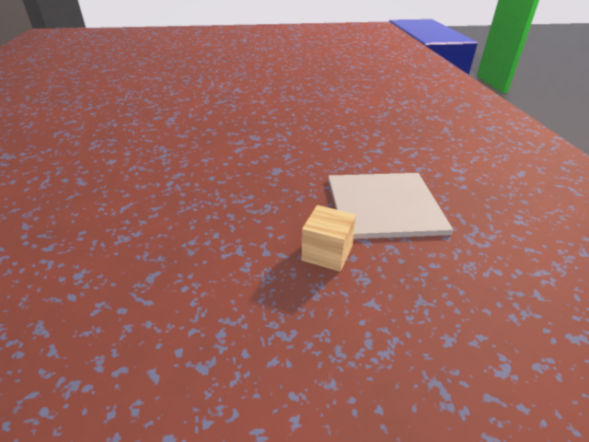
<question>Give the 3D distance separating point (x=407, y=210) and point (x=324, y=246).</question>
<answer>11.0cm.</answer>
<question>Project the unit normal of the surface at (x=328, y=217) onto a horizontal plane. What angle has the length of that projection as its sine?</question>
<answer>0 degrees.</answer>
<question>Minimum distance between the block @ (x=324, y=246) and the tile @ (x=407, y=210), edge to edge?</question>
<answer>0.6cm.</answer>
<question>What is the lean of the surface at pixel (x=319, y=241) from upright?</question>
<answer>0 degrees.</answer>
